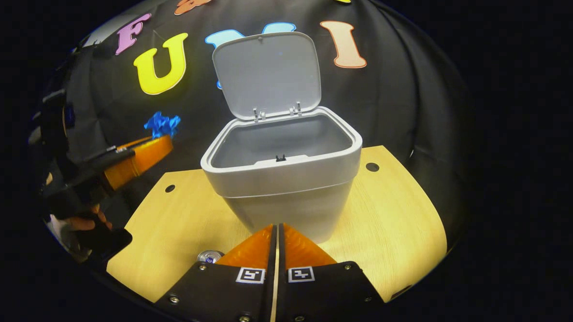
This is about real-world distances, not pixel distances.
How far does the point at x=347, y=60 sit from the point at x=156, y=171? A rough figure will do.
Answer: As the crow flies, the point at x=156, y=171 to the point at x=347, y=60 is 42 inches.
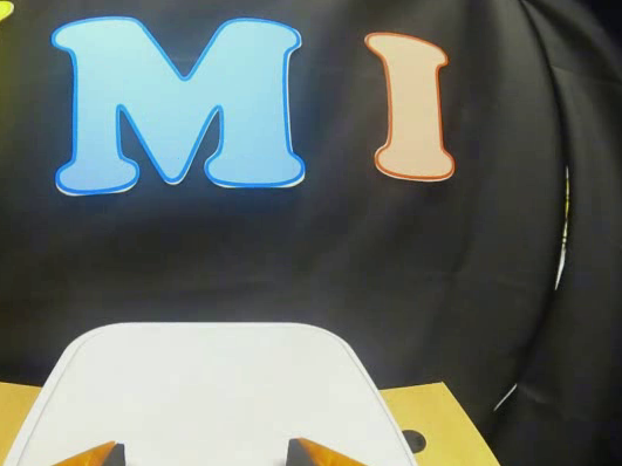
How far does the point at x=124, y=217 sit from the point at x=313, y=47? A rough figure will do.
Answer: As the crow flies, the point at x=313, y=47 to the point at x=124, y=217 is 14 inches.
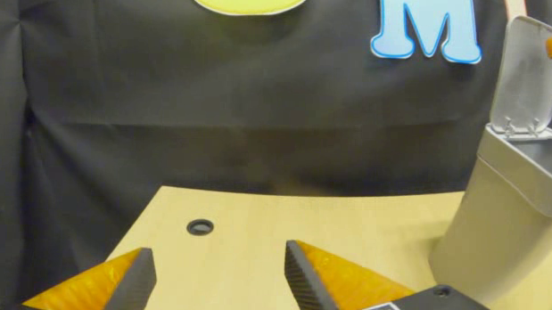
How far does the point at x=322, y=35 sit from the point at x=282, y=187? A rough figure will do.
Answer: As the crow flies, the point at x=282, y=187 to the point at x=322, y=35 is 22 inches.
